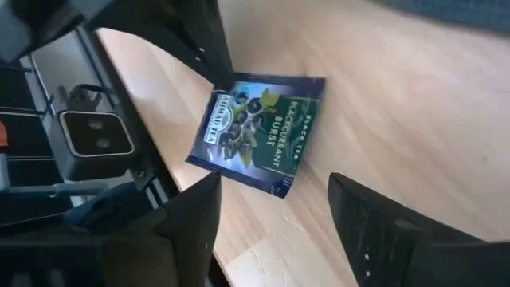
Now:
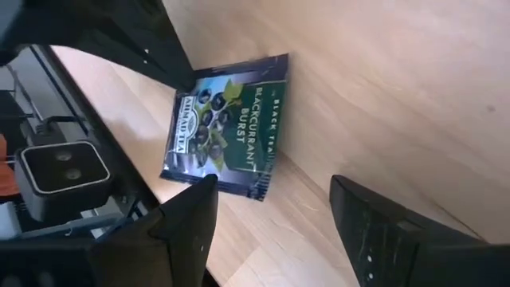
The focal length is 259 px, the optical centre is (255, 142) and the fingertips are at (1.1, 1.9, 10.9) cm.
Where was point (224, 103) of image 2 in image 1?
[260, 108]
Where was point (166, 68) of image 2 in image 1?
[214, 67]
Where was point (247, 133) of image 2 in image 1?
[277, 138]
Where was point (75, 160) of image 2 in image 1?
[105, 130]
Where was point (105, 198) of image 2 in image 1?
[125, 169]
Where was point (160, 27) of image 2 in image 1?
[216, 29]
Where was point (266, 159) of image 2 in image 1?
[291, 164]
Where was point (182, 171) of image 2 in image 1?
[208, 160]
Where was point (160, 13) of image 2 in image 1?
[217, 20]
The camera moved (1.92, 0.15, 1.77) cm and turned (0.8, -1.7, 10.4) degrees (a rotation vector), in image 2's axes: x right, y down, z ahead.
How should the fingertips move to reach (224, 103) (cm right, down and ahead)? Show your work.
In image 1: (260, 108)
Lens distortion: small
Without the rotation = (260, 108) rotated by (-0.8, 1.7, -10.4) degrees = (262, 111)
Shift in x = 262 − 224 = 38 px
Pixels from centre = 262 − 255 = 7 px
Depth = (focal length × move right − pixels from centre × move ahead) / shift = (259 × 1.92 − 7 × 1.77) / 38 = (497.28 − 12.39) / 38 = 484.89 / 38 = 12.8 cm
Right of the camera = (x − centre x) × depth / focal length = (224 − 255) × 12.8 / 259 = -1.5 cm
Down from the camera = (y − centre y) × depth / focal length = (103 − 142) × 12.8 / 259 = -1.9 cm
From the fingertips = (right, down, depth) − fingertips = (-1.5, -1.9, 12.8) − (1.1, 1.9, 10.9) = (-2.6, -3.8, 1.9) cm
Between the fingers? no
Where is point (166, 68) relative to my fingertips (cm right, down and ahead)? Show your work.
In image 1: (214, 67)
Lens distortion: small
Without the rotation = (214, 67) rotated by (-0.8, 1.7, -10.4) degrees = (210, 79)
Shift in x = 210 − 166 = 44 px
Pixels from centre = 210 − 255 = -45 px
Depth = (focal length × move right − pixels from centre × move ahead) / shift = (259 × 1.92 − (-45) × 1.77) / 44 = (497.28 − (-79.65)) / 44 = 576.93 / 44 = 13.1 cm
Right of the camera = (x − centre x) × depth / focal length = (166 − 255) × 13.1 / 259 = -4.5 cm
Down from the camera = (y − centre y) × depth / focal length = (68 − 142) × 13.1 / 259 = -3.7 cm
From the fingertips = (right, down, depth) − fingertips = (-4.5, -3.7, 13.1) − (1.1, 1.9, 10.9) = (-5.6, -5.6, 2.2) cm
Between the fingers? no
